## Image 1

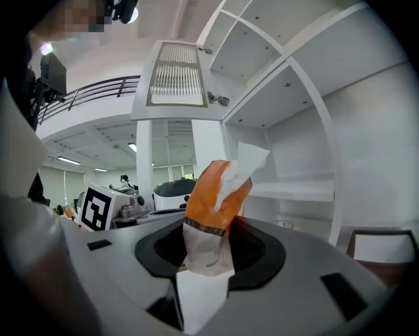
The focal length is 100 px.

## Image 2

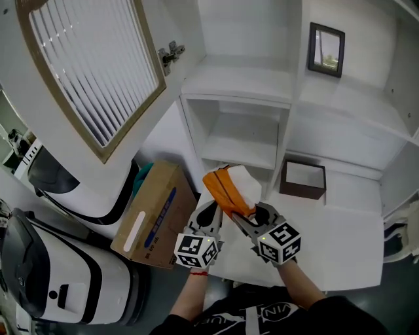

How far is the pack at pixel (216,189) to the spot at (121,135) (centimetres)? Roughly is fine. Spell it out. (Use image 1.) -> Three hundred twenty-three centimetres.
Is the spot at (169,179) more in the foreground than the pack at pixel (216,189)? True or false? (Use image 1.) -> False.
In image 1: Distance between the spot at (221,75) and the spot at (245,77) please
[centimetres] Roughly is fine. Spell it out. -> Fifteen centimetres.
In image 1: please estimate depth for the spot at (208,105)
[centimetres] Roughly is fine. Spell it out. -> Thirty-three centimetres.
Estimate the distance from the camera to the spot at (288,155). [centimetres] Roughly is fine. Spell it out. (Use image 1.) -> Thirty-four centimetres.
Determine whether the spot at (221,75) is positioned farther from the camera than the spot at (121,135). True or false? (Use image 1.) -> False.
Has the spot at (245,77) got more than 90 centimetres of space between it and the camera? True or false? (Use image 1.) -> False.
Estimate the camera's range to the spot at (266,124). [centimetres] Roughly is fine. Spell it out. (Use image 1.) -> Thirty-six centimetres.
